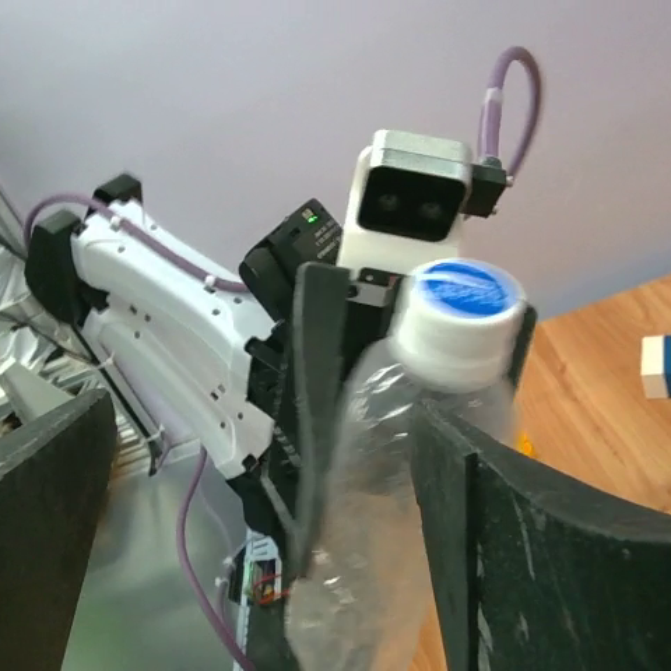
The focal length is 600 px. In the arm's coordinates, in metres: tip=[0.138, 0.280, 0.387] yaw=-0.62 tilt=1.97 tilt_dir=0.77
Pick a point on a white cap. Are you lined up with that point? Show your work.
White cap: at (460, 315)
Going straight down, the gripper lands: below the picture
Offset right in the picture ≈ 0.054 m
Offset up in the picture ≈ 0.013 m
Picture right, in the arm's axes = (cos(yaw), sin(yaw)) = (cos(-0.62), sin(-0.62)) = (0.814, -0.581)
Picture up, in the arm's axes = (-sin(yaw), cos(yaw)) = (0.581, 0.814)
Move = offset right * picture right + offset up * picture up = 0.054 * (0.814, -0.581) + 0.013 * (0.581, 0.814) = (0.052, -0.021) m
Goal = tip + move = (0.138, 0.280) + (0.052, -0.021) = (0.190, 0.259) m
Length of the move = sqrt(0.052^2 + (-0.021)^2) = 0.056 m
Lined up (within 0.02 m)? 0.056 >= 0.02, so no
